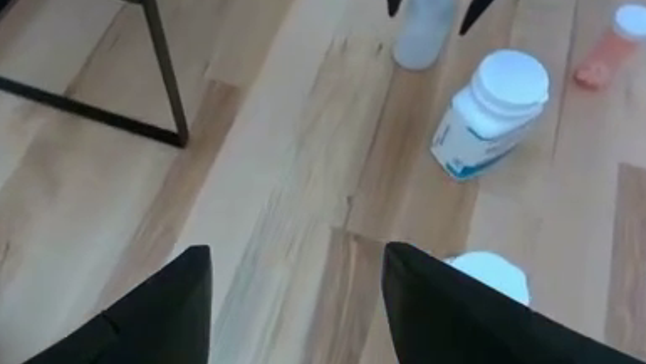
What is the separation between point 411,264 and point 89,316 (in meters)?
0.282

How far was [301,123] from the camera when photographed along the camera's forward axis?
0.397 m

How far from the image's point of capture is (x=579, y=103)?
1.401 feet

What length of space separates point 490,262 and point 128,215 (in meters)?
0.224

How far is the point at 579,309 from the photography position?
354 millimetres

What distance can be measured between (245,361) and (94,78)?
241 millimetres

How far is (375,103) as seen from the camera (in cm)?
41.1

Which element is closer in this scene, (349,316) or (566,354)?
(566,354)

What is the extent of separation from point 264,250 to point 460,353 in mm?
280

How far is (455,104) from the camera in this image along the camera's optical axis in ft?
1.137

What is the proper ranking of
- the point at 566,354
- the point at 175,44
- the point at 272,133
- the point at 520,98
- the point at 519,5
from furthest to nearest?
the point at 519,5
the point at 175,44
the point at 272,133
the point at 520,98
the point at 566,354

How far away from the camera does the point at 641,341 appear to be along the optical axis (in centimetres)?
34.8

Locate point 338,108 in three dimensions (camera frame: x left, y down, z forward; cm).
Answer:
(-0.9, -5.5, 40.6)

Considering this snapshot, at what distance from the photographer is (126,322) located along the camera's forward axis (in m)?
0.069

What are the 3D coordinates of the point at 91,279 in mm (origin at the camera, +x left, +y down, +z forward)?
(148, 62, 330)

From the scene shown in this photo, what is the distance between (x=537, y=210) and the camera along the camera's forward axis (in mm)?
382

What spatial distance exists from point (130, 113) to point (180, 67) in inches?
2.14

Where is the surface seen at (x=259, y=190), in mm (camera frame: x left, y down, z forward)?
(45, 6, 370)

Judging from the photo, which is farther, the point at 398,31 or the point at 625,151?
the point at 398,31

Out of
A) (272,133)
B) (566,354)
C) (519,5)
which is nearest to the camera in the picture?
(566,354)

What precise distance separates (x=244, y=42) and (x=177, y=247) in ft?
0.580

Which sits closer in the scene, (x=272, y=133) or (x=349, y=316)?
(x=349, y=316)

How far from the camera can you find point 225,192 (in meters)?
0.367
